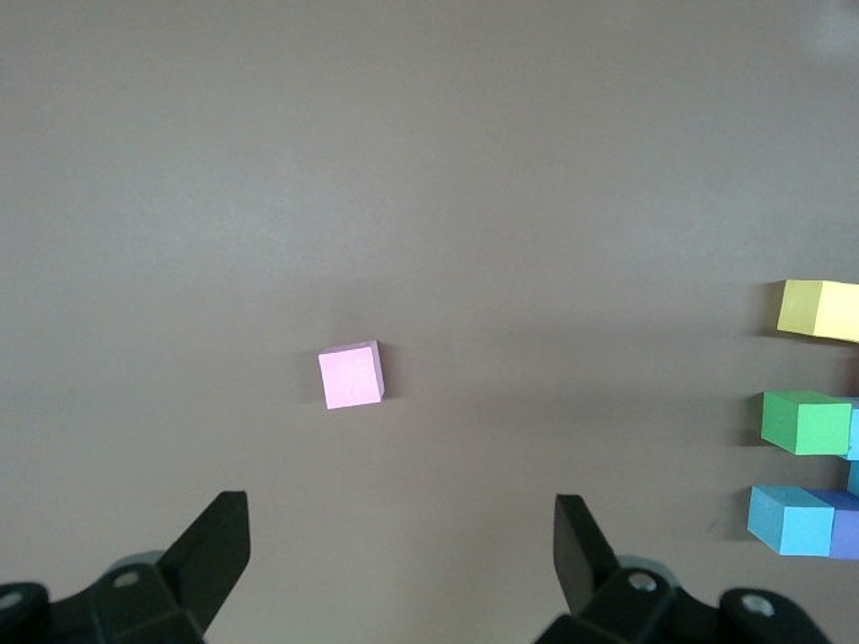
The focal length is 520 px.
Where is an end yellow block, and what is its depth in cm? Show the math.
Pixel: (822, 309)
Opposite edges: (817, 335), (825, 281)
Size in pixels = √((825 − 817)² + (335 − 281)²) = 55 px
True size ≈ 5.9 cm
Distance = focal length × true size ÷ size in pixels = 520 × 5.9 ÷ 55 = 55.8 cm
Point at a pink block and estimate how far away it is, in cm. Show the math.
Pixel: (350, 368)
Opposite edges: (347, 345), (355, 404)
Size in pixels = √((355 − 347)² + (404 − 345)²) = 60 px
True size ≈ 6.5 cm
Distance = focal length × true size ÷ size in pixels = 520 × 6.5 ÷ 60 = 56.3 cm
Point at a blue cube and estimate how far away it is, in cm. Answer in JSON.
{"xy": [788, 517], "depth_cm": 59.6}
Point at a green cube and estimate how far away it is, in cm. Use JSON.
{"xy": [803, 421], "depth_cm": 57.6}
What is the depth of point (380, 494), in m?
0.646
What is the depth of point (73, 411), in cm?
62.8
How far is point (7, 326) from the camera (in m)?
0.616
